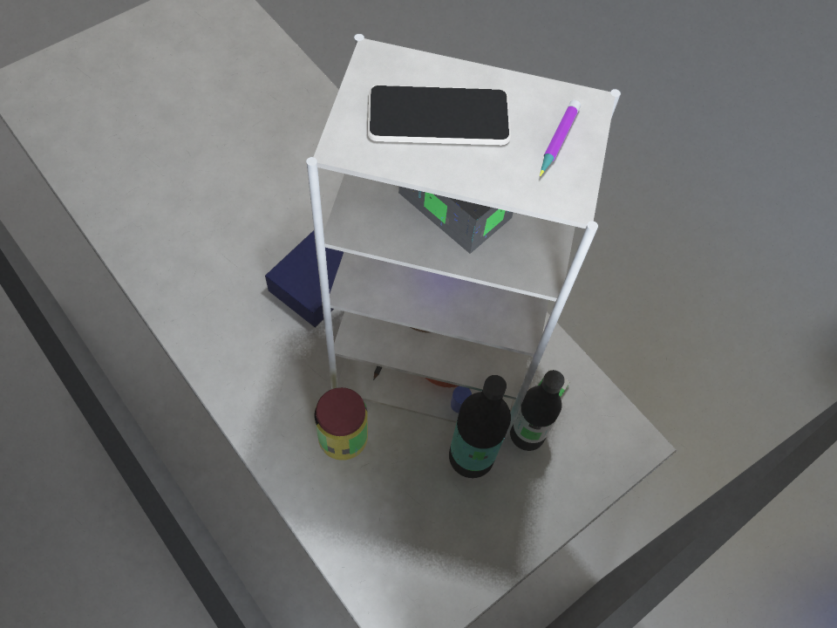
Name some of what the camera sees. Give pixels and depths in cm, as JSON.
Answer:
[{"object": "cylinder", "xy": [459, 398], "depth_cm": 137.1}]

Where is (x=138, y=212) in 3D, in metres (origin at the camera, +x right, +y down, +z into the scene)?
(-0.527, -0.191, 1.570)

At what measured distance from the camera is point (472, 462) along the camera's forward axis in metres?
1.294

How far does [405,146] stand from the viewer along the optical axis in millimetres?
879

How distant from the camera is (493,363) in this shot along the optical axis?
128.1cm

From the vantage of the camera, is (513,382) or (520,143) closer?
(520,143)

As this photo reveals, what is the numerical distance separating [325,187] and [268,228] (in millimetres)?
141

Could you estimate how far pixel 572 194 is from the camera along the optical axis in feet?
2.821

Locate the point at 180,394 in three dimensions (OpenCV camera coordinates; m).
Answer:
(-0.643, 0.218, 2.259)

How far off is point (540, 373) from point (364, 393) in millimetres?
311

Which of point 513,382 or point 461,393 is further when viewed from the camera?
point 461,393

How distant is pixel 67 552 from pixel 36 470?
9.34 inches

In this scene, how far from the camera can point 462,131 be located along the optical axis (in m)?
0.881

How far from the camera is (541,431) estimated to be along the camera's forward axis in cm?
130.6

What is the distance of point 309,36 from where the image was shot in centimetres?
289.2

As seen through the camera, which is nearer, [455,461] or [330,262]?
[455,461]

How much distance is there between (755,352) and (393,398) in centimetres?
141.7

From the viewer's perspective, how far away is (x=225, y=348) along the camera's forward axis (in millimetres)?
1450
